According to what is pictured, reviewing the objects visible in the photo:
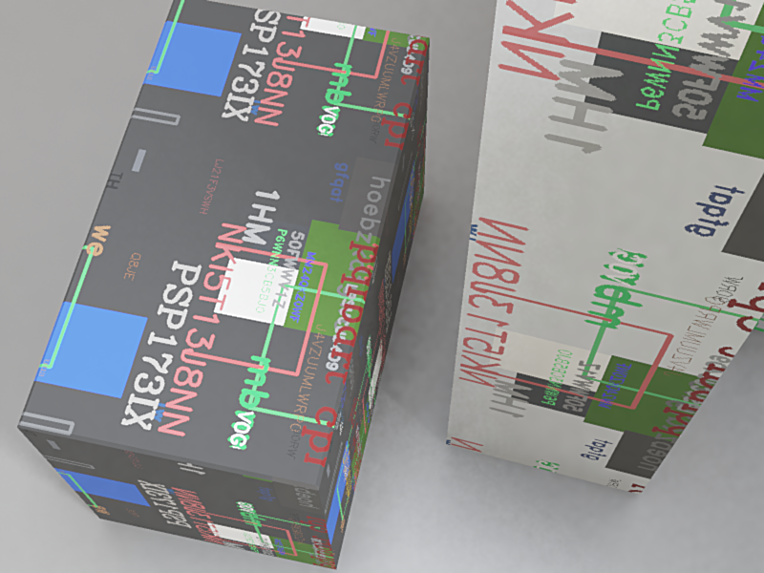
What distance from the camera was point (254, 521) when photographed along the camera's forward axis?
0.913ft

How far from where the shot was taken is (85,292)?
0.26 m

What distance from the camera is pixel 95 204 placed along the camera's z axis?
1.172 ft

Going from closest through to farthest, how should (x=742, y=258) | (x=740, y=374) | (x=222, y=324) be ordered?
(x=742, y=258)
(x=222, y=324)
(x=740, y=374)

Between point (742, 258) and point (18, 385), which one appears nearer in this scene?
point (742, 258)

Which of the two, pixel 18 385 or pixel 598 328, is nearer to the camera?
pixel 598 328

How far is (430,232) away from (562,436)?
0.09 meters

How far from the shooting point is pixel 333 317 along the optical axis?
256 mm

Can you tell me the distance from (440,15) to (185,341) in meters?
0.18

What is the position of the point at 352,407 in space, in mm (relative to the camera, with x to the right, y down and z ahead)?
(-7, 28, 274)

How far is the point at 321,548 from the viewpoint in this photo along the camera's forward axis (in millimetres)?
289

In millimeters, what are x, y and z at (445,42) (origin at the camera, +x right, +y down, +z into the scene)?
(21, -79, 381)

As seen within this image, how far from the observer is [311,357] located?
252mm

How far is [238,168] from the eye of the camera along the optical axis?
27.2 centimetres

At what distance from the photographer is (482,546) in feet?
1.02

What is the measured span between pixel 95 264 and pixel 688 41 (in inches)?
6.05

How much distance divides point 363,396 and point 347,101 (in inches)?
2.85

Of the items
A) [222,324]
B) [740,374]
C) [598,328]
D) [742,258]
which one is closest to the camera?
[742,258]

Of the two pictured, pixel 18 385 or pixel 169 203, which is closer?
pixel 169 203

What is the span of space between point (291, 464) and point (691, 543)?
0.412 feet

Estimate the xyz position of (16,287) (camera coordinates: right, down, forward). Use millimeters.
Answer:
(-107, 0, 346)

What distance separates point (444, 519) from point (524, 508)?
0.02 meters

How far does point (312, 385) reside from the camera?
0.25 meters
